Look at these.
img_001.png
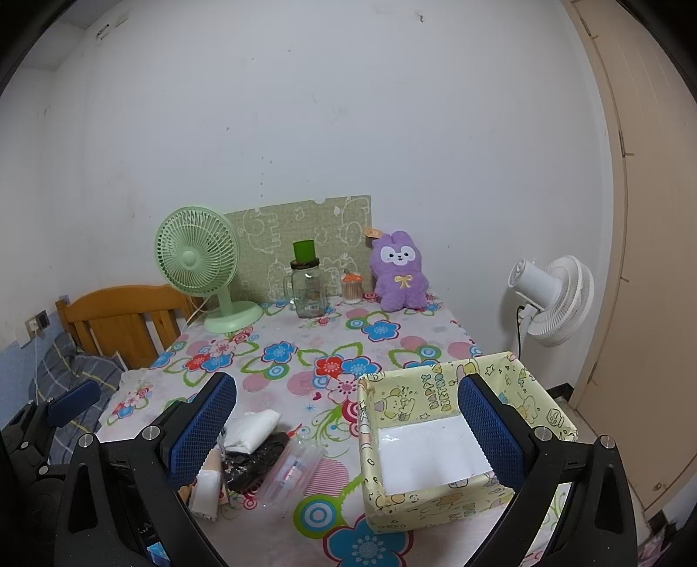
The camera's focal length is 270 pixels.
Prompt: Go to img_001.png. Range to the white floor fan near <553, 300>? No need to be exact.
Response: 608 millimeters

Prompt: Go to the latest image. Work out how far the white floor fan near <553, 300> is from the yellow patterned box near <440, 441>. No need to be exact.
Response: 610 millimeters

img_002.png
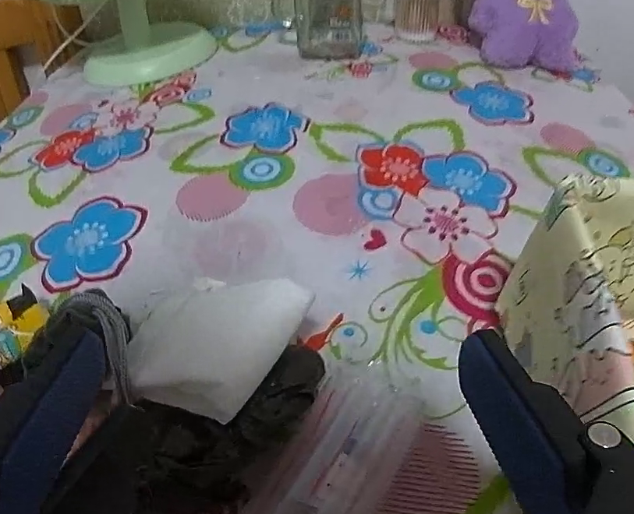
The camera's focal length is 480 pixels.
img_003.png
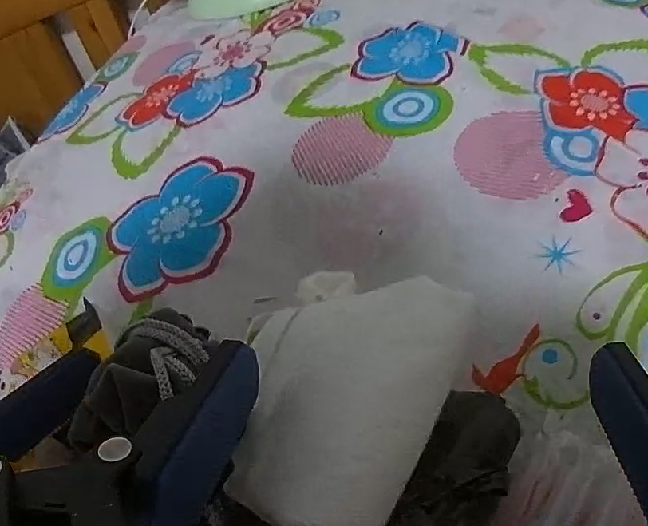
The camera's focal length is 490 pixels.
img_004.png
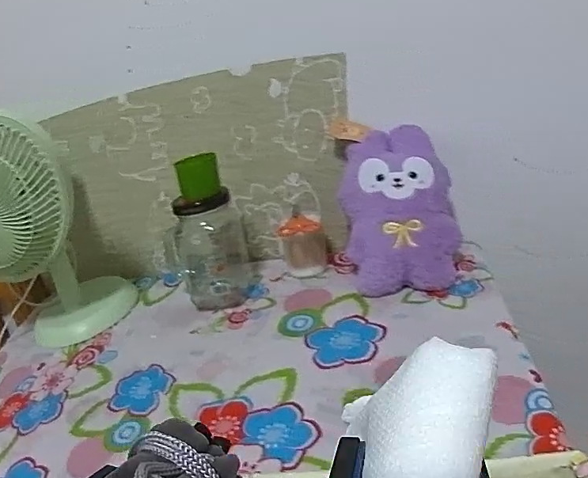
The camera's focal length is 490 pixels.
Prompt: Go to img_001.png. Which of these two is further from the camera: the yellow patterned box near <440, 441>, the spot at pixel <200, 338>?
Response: the spot at pixel <200, 338>

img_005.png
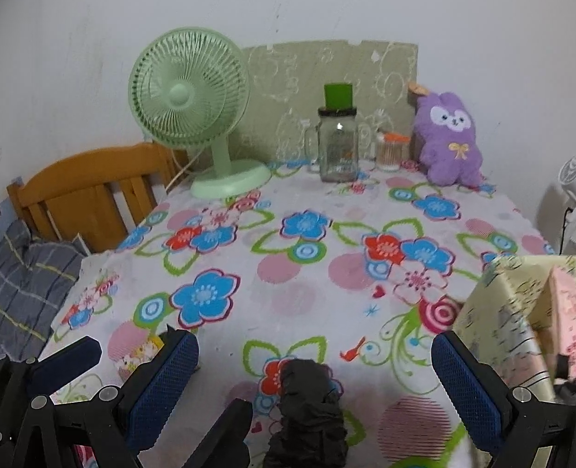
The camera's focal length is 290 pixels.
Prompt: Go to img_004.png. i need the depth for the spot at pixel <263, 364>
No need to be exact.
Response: 483 millimeters

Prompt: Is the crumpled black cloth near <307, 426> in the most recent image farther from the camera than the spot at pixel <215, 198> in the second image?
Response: no

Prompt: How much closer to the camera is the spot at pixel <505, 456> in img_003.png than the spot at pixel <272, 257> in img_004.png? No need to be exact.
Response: 618 millimeters

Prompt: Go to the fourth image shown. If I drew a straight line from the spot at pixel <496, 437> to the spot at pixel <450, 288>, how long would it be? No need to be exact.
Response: 250 millimeters

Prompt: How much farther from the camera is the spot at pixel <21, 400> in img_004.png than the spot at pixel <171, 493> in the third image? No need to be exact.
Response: 429 millimeters

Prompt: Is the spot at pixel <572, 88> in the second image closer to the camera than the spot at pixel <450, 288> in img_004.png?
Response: yes

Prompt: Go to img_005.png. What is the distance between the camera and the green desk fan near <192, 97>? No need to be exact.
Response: 393 millimeters

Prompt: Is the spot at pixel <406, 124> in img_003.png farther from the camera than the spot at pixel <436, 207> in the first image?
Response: no

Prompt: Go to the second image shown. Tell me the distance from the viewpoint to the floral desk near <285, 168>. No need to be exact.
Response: 356 millimeters

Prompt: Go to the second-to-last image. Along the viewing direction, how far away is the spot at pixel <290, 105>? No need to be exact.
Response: 656 millimeters

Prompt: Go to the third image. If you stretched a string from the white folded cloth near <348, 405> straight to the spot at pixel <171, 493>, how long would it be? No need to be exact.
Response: 48 millimeters

